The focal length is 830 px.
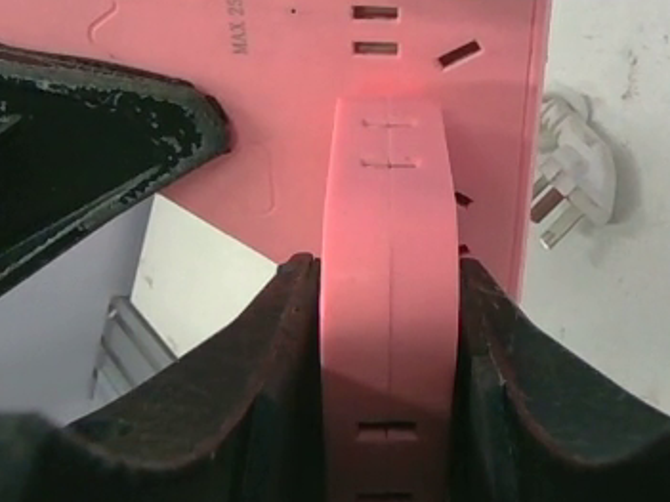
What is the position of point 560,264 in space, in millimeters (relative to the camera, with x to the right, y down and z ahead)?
(89, 5, 323)

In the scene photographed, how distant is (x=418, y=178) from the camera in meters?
0.119

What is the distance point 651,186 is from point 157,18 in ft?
0.681

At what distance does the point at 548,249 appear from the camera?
0.328m

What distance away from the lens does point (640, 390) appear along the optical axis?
0.289 meters

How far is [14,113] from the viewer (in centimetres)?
14.7

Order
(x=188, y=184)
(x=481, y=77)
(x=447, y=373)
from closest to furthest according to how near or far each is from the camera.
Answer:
(x=447, y=373), (x=481, y=77), (x=188, y=184)

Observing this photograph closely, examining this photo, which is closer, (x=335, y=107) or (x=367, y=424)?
(x=367, y=424)

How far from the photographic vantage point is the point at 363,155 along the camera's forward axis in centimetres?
12.4

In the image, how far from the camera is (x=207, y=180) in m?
0.159

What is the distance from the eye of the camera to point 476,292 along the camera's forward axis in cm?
11.9

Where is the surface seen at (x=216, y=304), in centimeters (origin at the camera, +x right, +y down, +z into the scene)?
(-7.7, 3.4, 56.7)

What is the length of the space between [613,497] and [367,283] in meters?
0.064

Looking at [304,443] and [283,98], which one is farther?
[283,98]

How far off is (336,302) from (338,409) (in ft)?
0.046

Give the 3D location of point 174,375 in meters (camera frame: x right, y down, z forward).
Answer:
(-0.017, 0.013, 0.092)

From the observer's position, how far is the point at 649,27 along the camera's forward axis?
29.3 centimetres

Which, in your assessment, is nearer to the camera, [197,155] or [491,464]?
[491,464]

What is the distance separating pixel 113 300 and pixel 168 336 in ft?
0.352

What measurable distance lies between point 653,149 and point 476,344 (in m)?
0.218

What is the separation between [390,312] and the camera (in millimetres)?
105

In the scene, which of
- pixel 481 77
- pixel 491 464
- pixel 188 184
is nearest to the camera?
pixel 491 464
